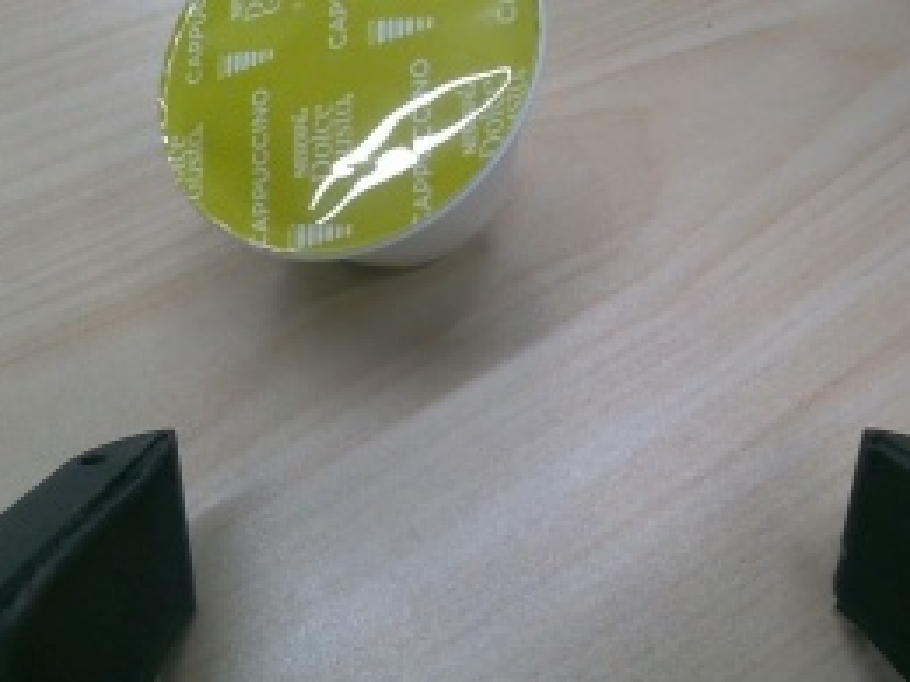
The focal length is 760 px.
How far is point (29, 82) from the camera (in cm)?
15.2
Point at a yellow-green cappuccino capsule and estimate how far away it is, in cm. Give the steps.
Position in the image: (351, 120)
Opposite edges: (162, 132), (519, 132)
Size in pixels = 519 − 162 = 357 px
Physical size ≈ 4.9 cm
Depth = focal length × physical size / size in pixels = 760 × 4.9 / 357 = 10.4 cm
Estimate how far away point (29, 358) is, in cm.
12.3
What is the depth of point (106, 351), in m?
0.12
